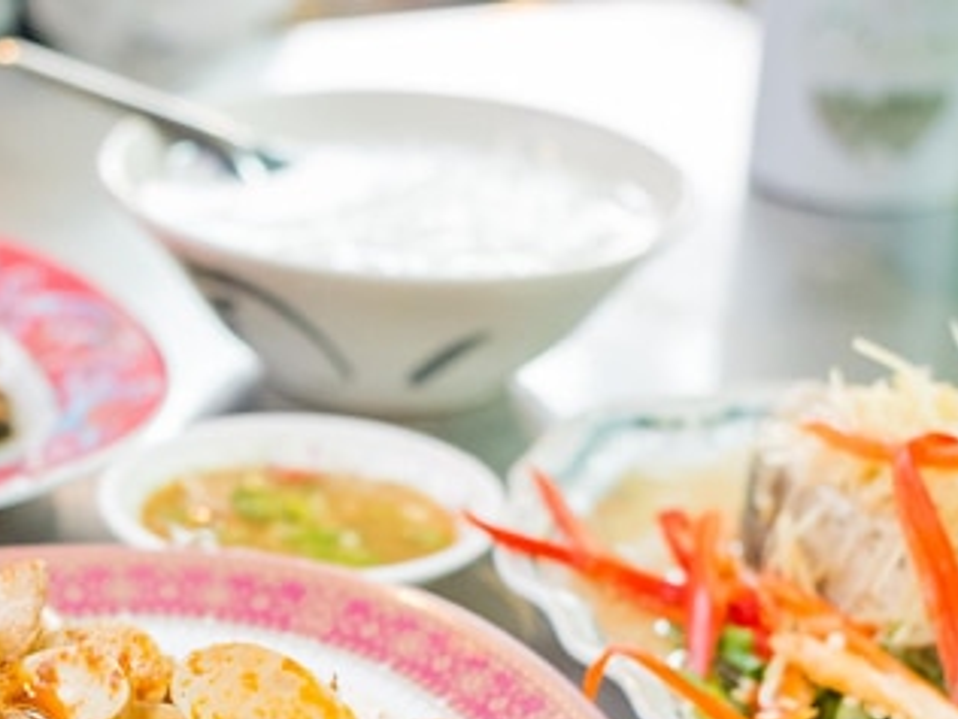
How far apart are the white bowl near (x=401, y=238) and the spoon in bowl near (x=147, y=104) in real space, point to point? 8.6 centimeters
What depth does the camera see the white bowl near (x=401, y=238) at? 86.8 centimeters
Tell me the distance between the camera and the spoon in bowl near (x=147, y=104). 89.3 centimeters
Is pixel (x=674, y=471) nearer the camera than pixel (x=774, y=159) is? Yes
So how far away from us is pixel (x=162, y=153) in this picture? 90.8 centimeters
